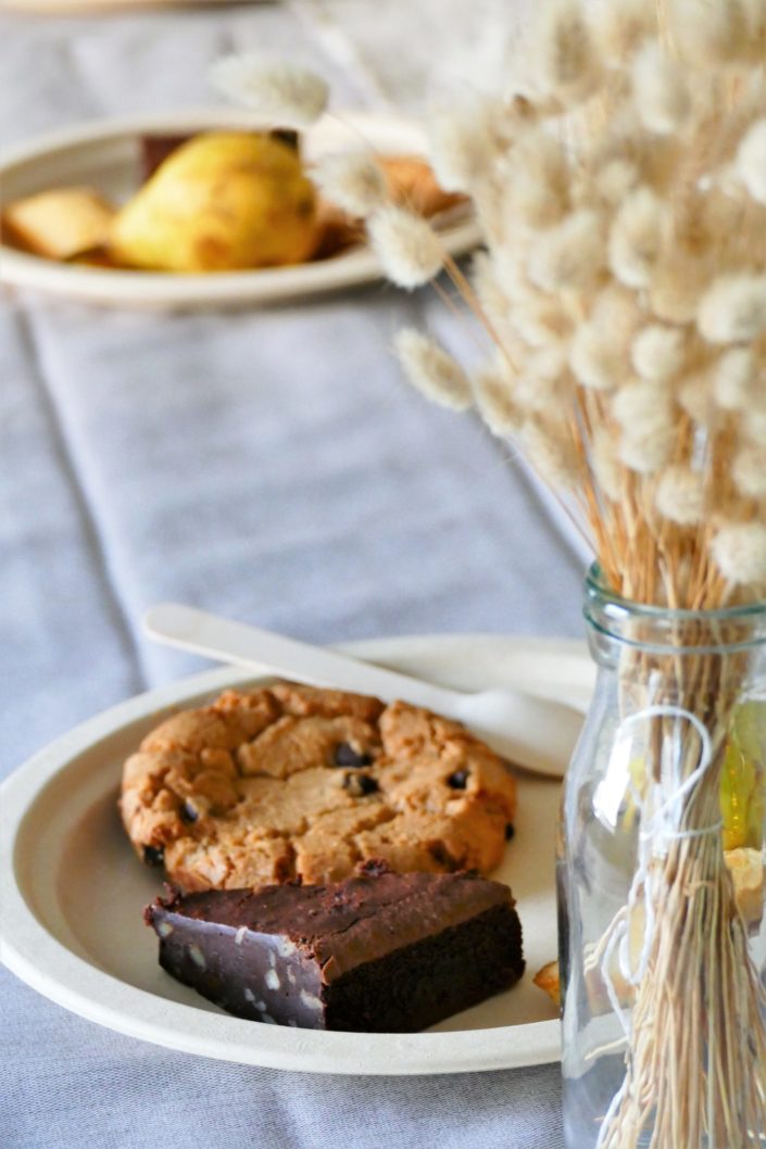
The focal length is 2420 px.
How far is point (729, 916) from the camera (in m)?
0.510
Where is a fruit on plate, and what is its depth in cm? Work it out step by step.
Position in the image: (221, 209)
Endpoints: (113, 234), (313, 187)
Span in the image = sqrt((313 - 113)^2 + (234 - 187)^2) = 205 px
Actual span: about 9.0 cm
Distance from the camera = focal length * actual span / span in the image = 2420 * 9.0 / 205 = 106.2 cm
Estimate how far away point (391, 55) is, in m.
1.407
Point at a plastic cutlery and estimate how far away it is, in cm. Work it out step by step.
Position in the image: (327, 668)
Endpoints: (143, 616), (575, 740)
Span in the image = sqrt((575 - 143)^2 + (740 - 616)^2) = 449 px
Actual span: about 13.5 cm
Distance from the camera = focal length * actual span / span in the image = 2420 * 13.5 / 449 = 72.8 cm
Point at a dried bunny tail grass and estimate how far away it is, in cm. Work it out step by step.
Position in the image: (272, 88)
Endpoints: (211, 67), (326, 108)
Span in the image = sqrt((326 - 211)^2 + (108 - 67)^2) = 122 px
Actual span: about 2.4 cm
Distance from the camera = focal length * actual span / span in the image = 2420 * 2.4 / 122 = 47.6 cm
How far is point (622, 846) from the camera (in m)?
0.517
